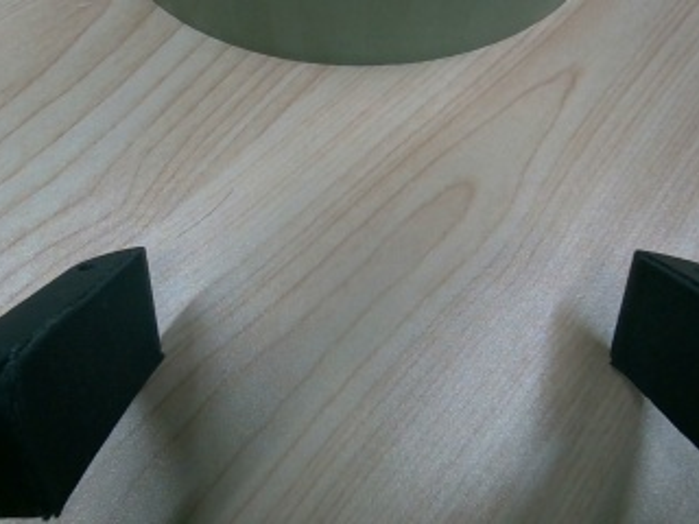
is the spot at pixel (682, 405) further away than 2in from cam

Yes

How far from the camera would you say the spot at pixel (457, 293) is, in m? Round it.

The spot at pixel (457, 293) sits about 0.10m away.

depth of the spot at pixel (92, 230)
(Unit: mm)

Approximately 108mm.

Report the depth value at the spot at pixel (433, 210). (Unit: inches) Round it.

It's 4in away.

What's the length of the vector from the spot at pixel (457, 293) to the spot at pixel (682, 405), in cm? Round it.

Around 4cm, point to point.

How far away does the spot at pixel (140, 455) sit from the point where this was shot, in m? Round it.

0.09m.

